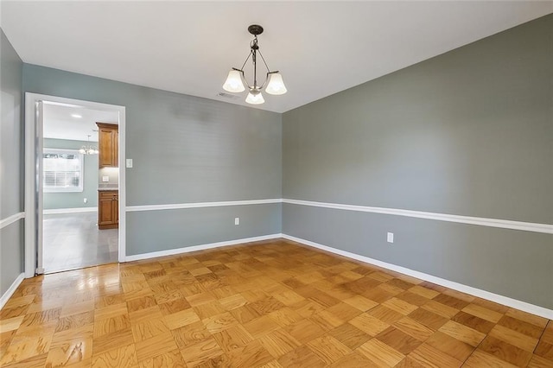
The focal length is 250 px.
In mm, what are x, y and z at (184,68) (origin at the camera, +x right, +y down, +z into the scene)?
(-1102, -1381, 3012)

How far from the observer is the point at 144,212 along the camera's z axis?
11.8ft

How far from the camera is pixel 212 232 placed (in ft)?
13.7

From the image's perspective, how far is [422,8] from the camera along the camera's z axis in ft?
6.44

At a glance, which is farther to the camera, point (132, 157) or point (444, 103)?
point (132, 157)

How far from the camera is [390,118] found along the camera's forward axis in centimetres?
317

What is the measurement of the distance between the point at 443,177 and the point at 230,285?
2.57m

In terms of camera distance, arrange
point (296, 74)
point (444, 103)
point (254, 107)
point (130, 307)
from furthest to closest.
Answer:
point (254, 107), point (296, 74), point (444, 103), point (130, 307)

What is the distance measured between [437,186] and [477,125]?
2.26 feet

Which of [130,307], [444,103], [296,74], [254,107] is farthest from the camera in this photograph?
[254,107]

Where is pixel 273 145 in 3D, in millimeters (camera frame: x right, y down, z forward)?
(-59, -750, 4906)

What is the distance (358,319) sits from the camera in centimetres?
208

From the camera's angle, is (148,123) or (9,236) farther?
(148,123)

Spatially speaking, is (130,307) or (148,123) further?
(148,123)

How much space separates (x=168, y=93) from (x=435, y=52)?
347cm

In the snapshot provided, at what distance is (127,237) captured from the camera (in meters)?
3.47

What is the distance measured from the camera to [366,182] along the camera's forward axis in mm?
3455

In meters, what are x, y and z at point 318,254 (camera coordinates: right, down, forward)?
(0.64, 1.08, 3.85)

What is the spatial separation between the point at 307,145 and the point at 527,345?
136 inches

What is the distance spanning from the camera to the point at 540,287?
2117 millimetres

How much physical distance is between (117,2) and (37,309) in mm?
2638

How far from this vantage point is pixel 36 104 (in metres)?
2.94

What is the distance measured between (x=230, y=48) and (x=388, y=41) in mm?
1562
